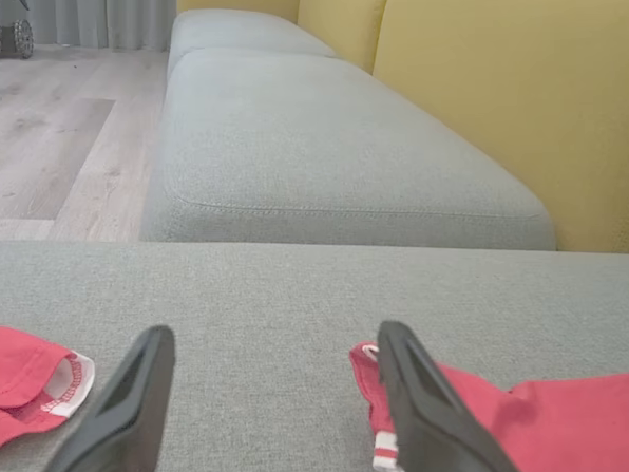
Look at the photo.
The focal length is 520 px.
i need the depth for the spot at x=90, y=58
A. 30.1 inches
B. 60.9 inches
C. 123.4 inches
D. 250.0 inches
C.
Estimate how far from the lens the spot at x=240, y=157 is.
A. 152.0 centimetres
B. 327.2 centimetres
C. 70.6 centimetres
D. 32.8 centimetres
C.
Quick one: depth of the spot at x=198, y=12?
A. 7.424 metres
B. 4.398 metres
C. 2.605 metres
C.
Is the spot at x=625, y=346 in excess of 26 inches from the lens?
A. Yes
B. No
B.
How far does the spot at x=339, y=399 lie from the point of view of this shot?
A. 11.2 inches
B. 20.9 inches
A.
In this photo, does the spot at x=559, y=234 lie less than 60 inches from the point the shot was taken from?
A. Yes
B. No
A.
